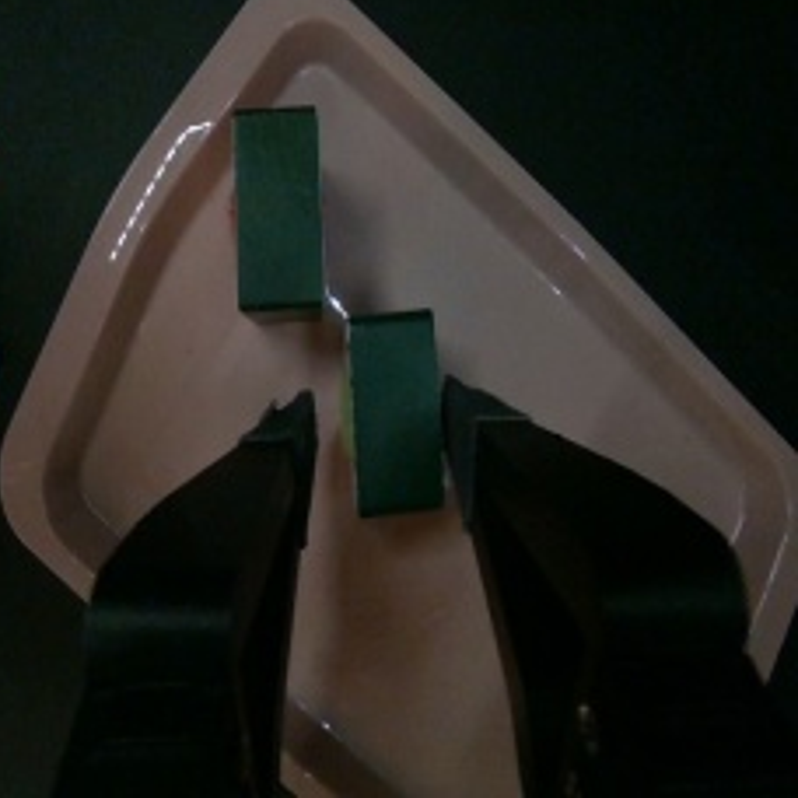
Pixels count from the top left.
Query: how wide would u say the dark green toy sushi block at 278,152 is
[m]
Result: roughly 0.019 m
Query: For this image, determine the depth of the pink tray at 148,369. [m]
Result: roughly 0.168 m
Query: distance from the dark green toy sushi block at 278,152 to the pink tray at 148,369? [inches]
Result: roughly 2.7 in
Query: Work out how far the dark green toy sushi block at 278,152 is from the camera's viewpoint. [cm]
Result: roughly 13.3 cm
